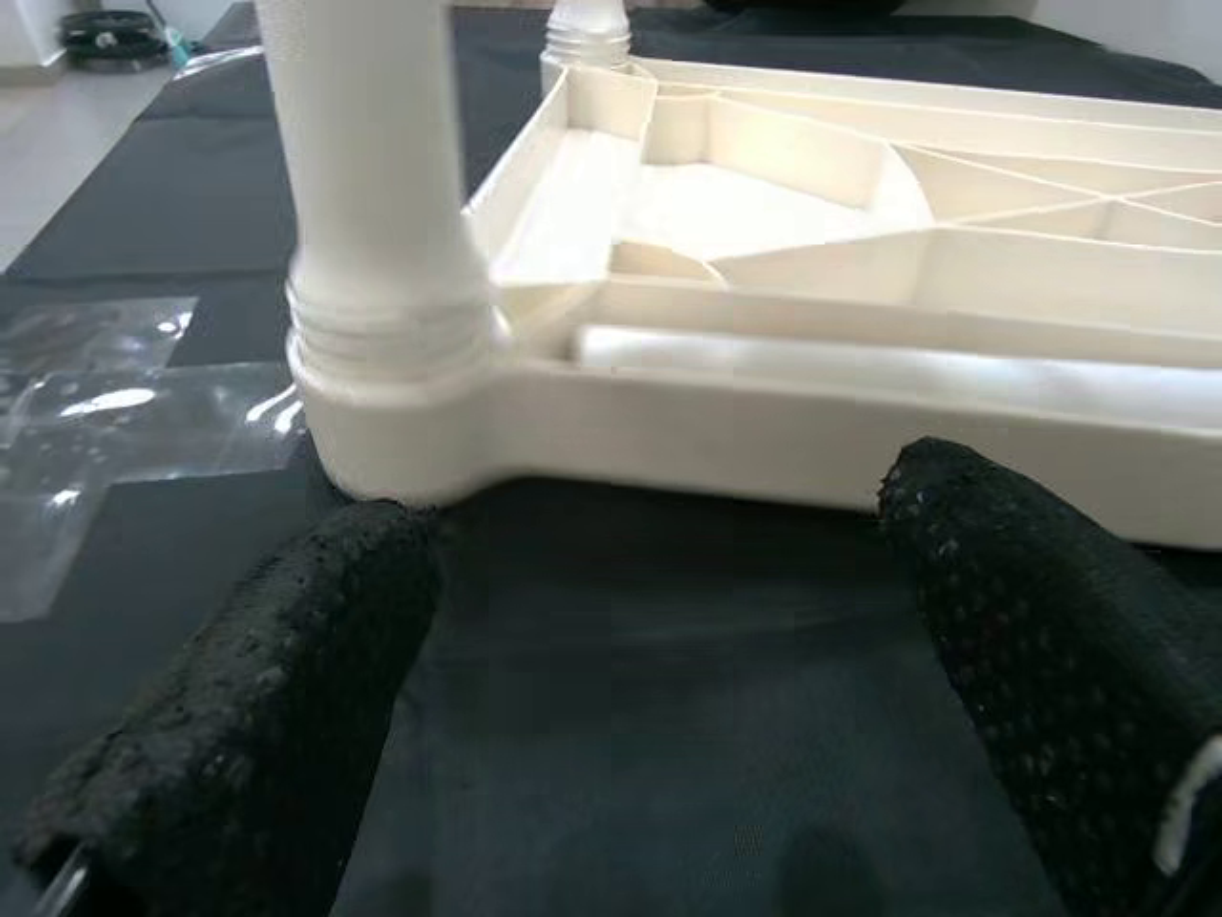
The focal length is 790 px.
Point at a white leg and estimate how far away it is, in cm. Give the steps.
Location: (575, 39)
Endpoints: (547, 45), (629, 45)
Size in pixels = 629 - 547 = 82 px
Physical size ≈ 4.1 cm
Distance from the camera = focal length · physical size / size in pixels = 790 · 4.1 / 82 = 39.5 cm
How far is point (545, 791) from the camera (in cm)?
15.3
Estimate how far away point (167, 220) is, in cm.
34.8
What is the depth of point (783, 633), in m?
0.184
